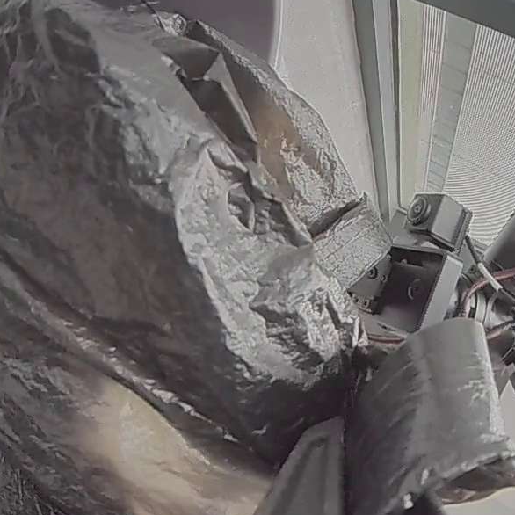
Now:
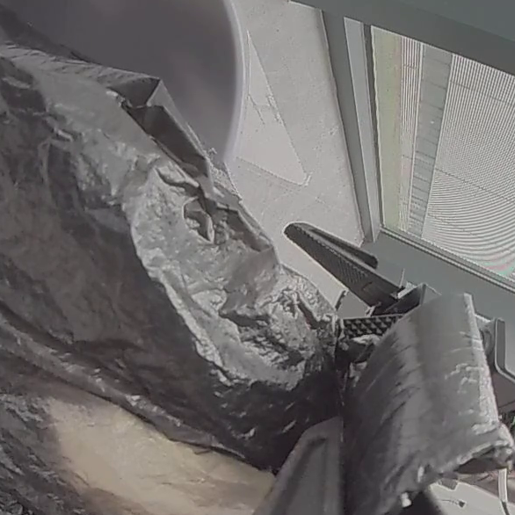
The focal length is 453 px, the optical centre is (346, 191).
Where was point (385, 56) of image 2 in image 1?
[408, 36]
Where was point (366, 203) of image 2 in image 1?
[384, 181]
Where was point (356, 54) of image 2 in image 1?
[382, 27]
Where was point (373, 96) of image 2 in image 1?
[395, 73]
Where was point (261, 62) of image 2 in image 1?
[286, 30]
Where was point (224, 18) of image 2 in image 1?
out of view
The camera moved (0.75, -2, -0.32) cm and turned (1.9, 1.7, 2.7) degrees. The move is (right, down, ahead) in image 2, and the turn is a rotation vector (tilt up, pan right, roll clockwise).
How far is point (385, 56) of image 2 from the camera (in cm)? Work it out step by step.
Match in image 1: (408, 36)
Lens distortion: small
Corrected for the turn = (408, 36) rotated by (-1.9, -1.7, -2.7) degrees = (387, 51)
Disparity in y = 51 - 56 = -5 px, too small to triangulate
Depth by eye ≈ 94.3 cm
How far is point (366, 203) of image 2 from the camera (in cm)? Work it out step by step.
Match in image 1: (384, 181)
Lens distortion: small
Corrected for the turn = (384, 181) rotated by (-1.9, -1.7, -2.7) degrees = (370, 195)
Disparity in y = 195 - 203 = -8 px, too small to triangulate
Depth by eye ≈ 150.3 cm
